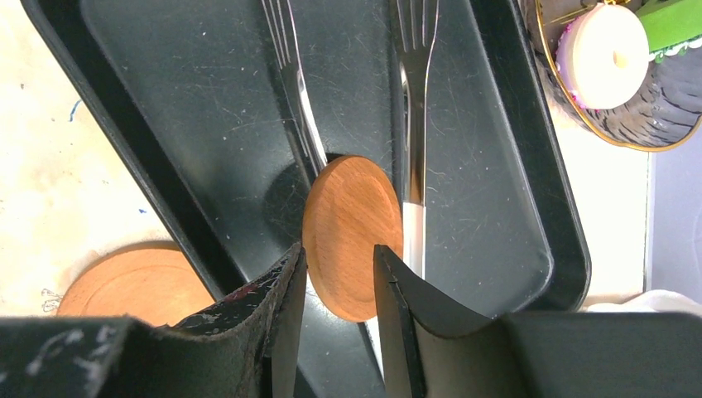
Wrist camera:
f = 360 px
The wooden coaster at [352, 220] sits 4 centimeters from the gripper's fingertips.
